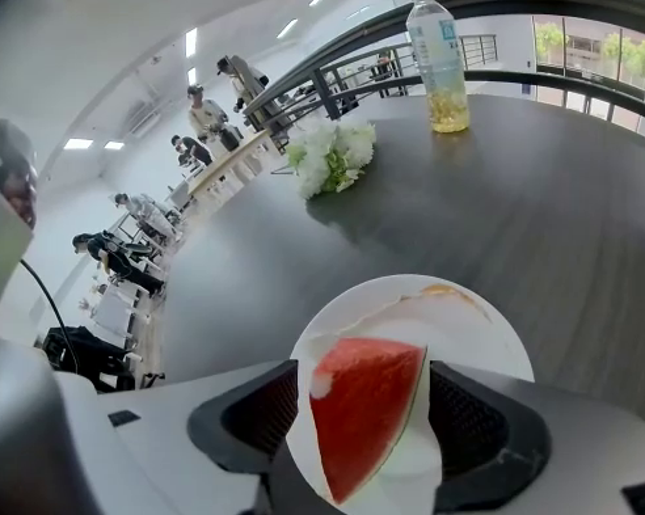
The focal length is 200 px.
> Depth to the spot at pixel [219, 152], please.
78.7 inches
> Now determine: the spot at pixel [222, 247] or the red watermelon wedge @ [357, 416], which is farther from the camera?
the spot at pixel [222, 247]
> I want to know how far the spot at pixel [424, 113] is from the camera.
12.7 inches
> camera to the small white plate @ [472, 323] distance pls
3.8 inches
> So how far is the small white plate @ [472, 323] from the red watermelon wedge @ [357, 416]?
3.5 inches
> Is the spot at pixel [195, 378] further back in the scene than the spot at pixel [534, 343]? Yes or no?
yes
